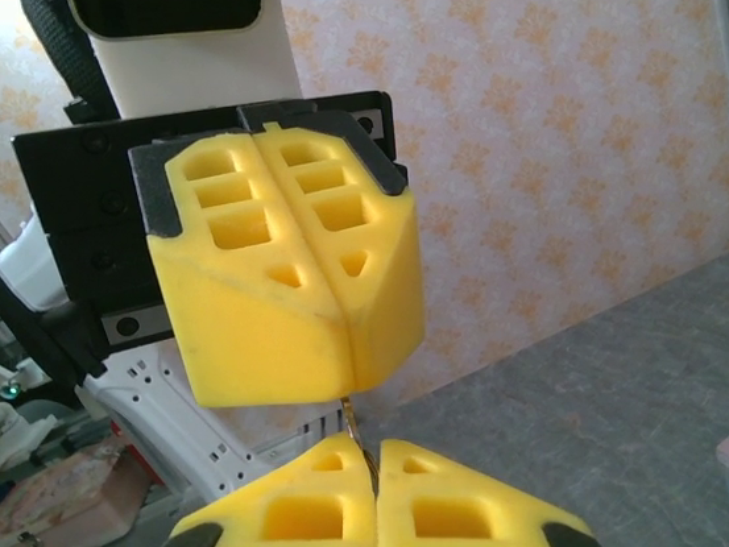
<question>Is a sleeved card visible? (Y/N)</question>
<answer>N</answer>
<question>Out of the point at 599,356 and the point at 218,423, which is closer in?</question>
<answer>the point at 218,423</answer>
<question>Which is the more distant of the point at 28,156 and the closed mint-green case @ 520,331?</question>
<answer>I don't see any closed mint-green case in this image.</answer>
<question>Give the depth of the pinkish box @ 45,514 relative to the camera. In cm, please. Roughly is fine.</question>
<answer>79 centimetres</answer>
